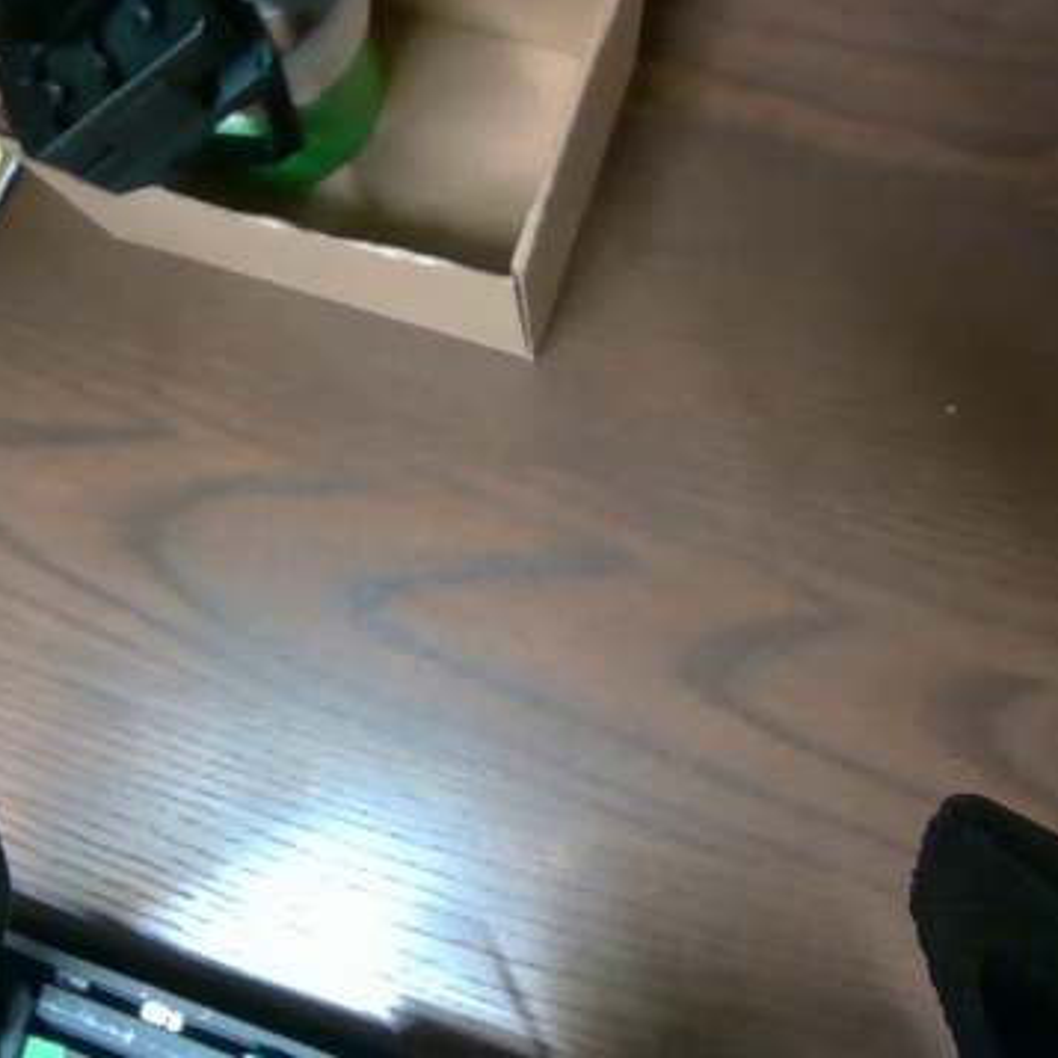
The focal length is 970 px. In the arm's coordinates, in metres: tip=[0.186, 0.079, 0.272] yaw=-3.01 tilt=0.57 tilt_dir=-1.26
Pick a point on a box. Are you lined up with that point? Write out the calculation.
Box: at (472, 54)
Spot straight below the gripper: (543, 704)
Error right in the picture ≈ -0.027 m
Error up in the picture ≈ 0.270 m
Picture right, in the arm's axes = (cos(yaw), sin(yaw)) = (cos(-3.01), sin(-3.01)) = (-0.991, -0.131)
Picture up, in the arm's axes = (-sin(yaw), cos(yaw)) = (0.131, -0.991)
Move = error right * picture right + error up * picture up = -0.027 * (-0.991, -0.131) + 0.270 * (0.131, -0.991) = (0.062, -0.264) m
New position = tip + move = (0.186, 0.079) + (0.062, -0.264) = (0.248, -0.185) m
Distance to move = sqrt(0.062^2 + (-0.264)^2) = 0.271 m
Lined up (within 0.02 m)? 0.271 >= 0.02, so no
